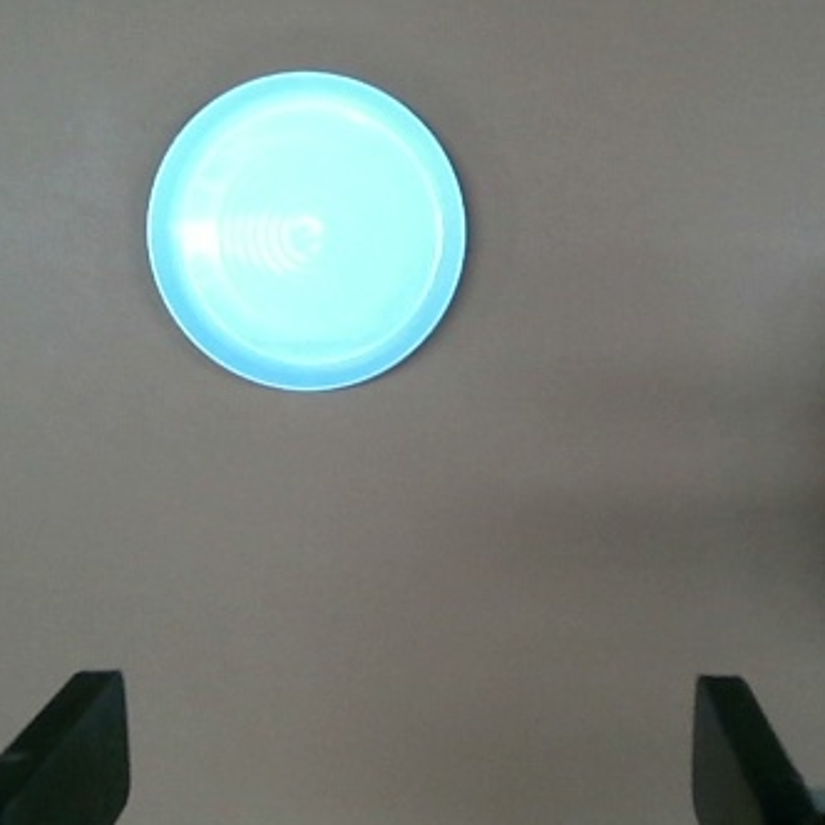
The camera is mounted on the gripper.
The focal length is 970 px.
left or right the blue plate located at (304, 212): left
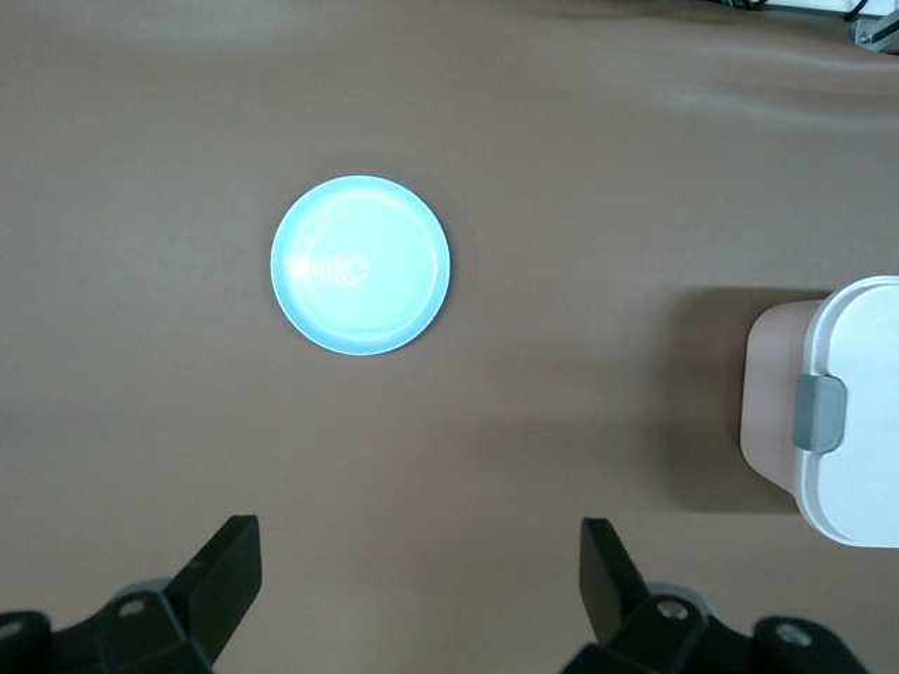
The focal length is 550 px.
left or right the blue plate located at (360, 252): left
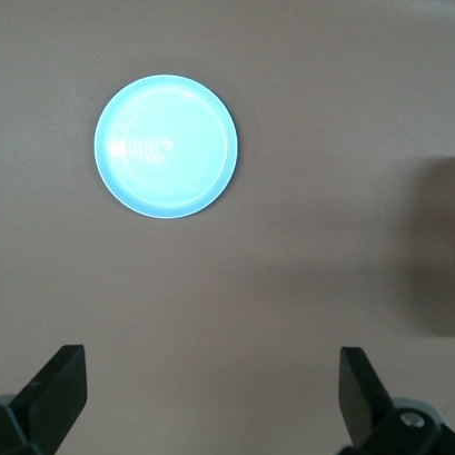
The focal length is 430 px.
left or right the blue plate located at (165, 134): left
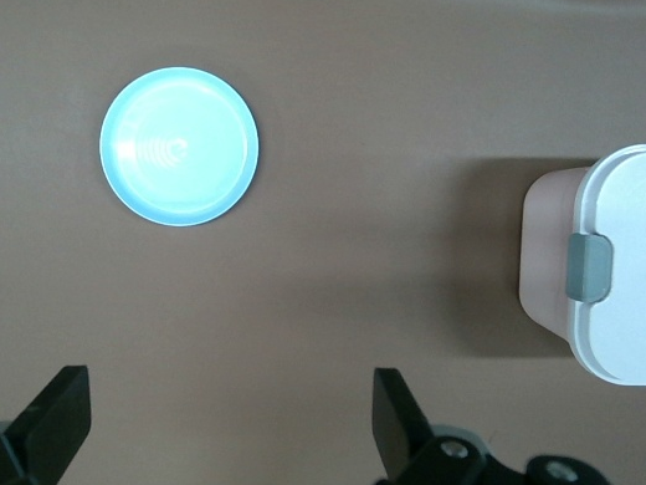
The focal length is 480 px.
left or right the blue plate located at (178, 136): left
